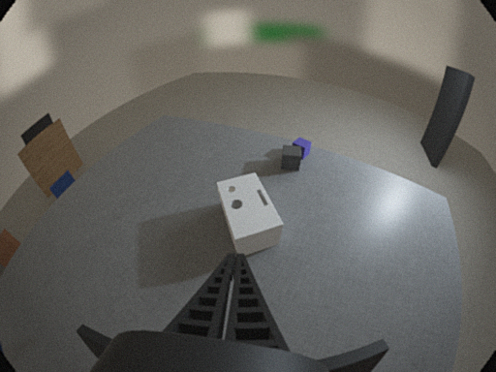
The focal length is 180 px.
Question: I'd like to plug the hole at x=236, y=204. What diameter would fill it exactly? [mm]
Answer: 17

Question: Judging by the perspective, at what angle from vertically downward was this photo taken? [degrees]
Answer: 45

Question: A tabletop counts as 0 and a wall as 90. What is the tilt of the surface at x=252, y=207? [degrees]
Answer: 0

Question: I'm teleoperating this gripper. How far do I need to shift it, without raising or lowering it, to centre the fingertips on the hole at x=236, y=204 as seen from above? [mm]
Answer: 100

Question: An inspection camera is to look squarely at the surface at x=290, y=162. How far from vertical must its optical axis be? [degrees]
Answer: 90

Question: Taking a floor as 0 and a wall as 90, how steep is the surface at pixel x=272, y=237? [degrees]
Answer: 90

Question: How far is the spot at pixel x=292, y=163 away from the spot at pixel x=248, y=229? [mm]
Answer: 190

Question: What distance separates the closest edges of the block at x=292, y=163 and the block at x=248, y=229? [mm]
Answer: 87

